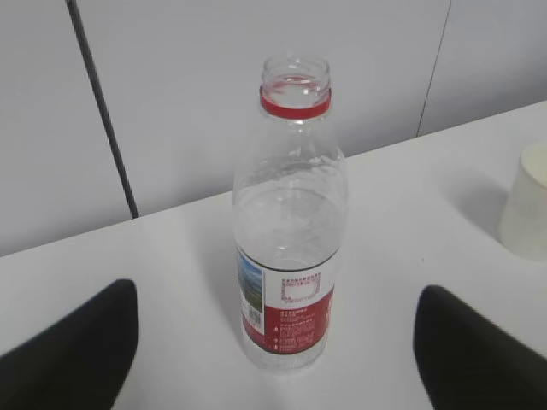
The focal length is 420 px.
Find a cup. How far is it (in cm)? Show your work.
Pixel: (526, 209)
Edge pixels: (522, 152), (522, 256)
Size in the image = 256 - 152 = 104 px
True size: about 9.6 cm
Depth = focal length * true size / size in the image = 420 * 9.6 / 104 = 38.8 cm
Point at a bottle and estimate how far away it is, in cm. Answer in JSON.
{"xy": [291, 248], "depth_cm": 21.5}
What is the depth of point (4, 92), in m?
0.32
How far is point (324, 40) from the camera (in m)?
0.43
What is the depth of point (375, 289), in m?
0.36
